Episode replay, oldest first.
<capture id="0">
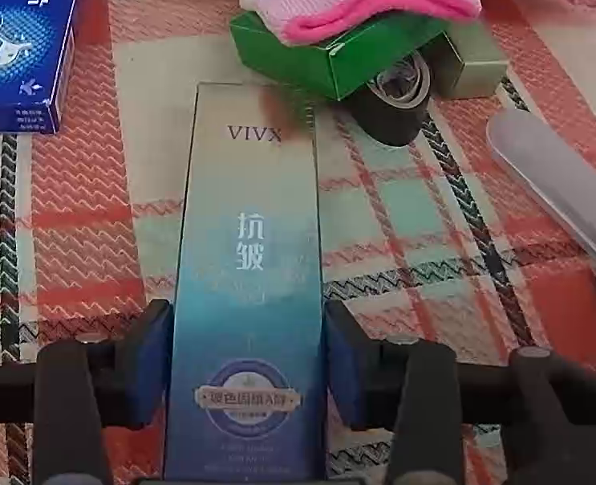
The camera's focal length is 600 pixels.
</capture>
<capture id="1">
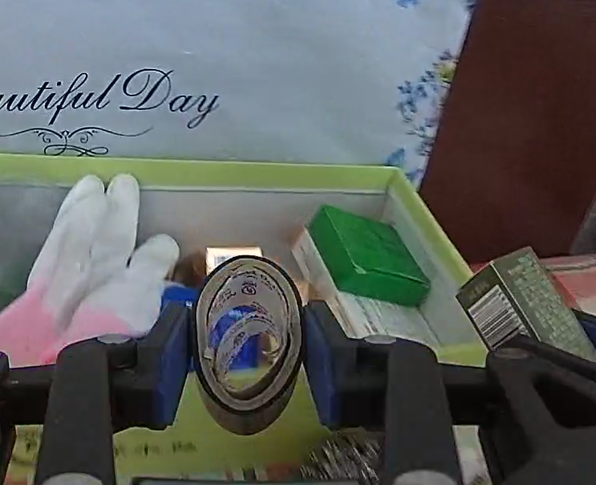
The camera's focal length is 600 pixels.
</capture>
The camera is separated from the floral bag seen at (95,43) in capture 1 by 0.284 m.
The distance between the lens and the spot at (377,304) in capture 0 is 0.178 m.
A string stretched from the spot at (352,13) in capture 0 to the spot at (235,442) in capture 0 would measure 0.127 m.
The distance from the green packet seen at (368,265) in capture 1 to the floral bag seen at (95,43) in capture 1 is 0.191 m.
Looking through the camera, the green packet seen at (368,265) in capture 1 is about 0.335 m away.
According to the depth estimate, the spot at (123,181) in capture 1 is 0.328 m from the camera.
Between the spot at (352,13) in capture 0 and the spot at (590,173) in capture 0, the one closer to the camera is the spot at (352,13) in capture 0.
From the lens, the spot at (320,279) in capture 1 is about 0.347 m away.
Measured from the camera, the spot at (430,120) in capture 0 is 0.222 m away.
